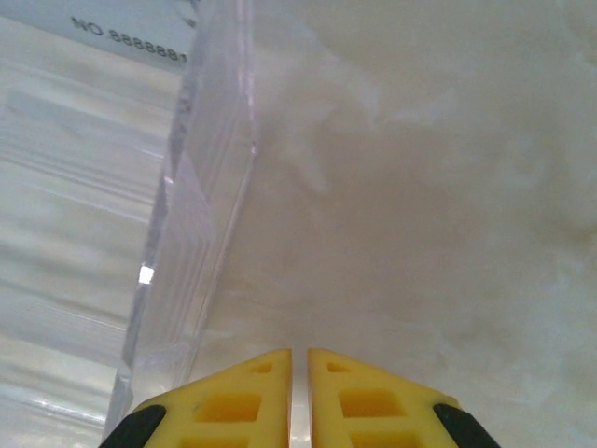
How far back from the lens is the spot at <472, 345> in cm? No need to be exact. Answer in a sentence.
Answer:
The distance from the camera to the spot at <472, 345> is 11 centimeters.
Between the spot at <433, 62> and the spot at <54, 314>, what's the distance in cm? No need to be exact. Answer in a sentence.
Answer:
The distance separating the spot at <433, 62> and the spot at <54, 314> is roughly 13 centimeters.
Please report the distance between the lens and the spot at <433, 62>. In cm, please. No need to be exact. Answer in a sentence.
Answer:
The depth at the spot at <433, 62> is 10 centimeters.
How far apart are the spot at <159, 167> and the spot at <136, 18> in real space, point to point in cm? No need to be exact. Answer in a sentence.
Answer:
The distance separating the spot at <159, 167> and the spot at <136, 18> is roughly 4 centimeters.
